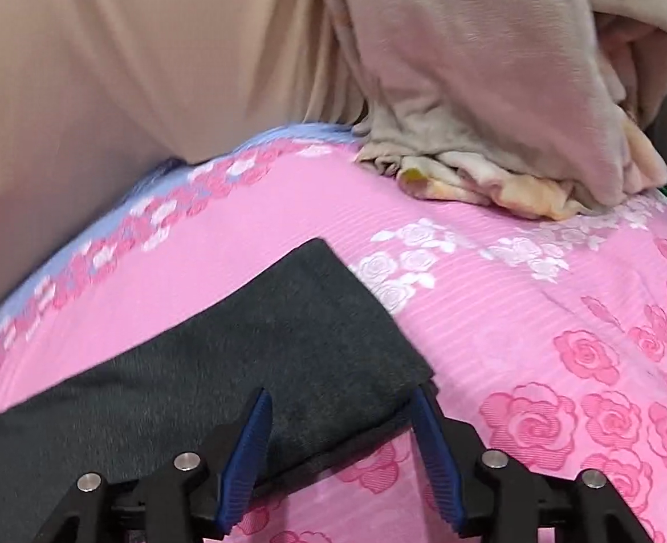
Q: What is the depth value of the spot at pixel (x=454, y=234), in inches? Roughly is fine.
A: Somewhere near 8 in.
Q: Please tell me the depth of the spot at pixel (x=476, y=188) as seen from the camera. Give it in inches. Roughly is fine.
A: Maybe 11 in.
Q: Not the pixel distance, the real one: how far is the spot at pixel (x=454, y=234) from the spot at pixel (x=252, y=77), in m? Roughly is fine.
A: Close to 0.33 m.
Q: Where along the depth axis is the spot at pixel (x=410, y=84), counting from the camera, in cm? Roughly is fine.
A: Maybe 29 cm.
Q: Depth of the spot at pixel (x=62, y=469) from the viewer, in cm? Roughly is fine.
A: The depth is 13 cm.
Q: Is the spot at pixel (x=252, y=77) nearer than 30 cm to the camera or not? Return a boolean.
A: false
